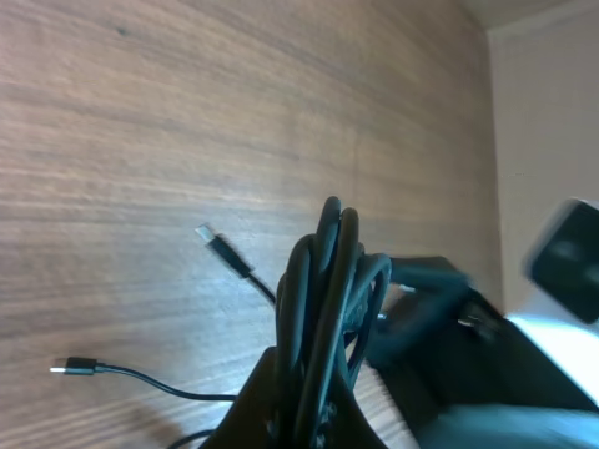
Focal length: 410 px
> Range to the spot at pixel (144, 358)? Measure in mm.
267 mm
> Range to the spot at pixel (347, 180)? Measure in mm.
440 mm
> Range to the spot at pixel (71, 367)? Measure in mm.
235 mm
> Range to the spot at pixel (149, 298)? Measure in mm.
272 mm
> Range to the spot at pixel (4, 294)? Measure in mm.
214 mm
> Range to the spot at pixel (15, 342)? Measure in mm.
217 mm
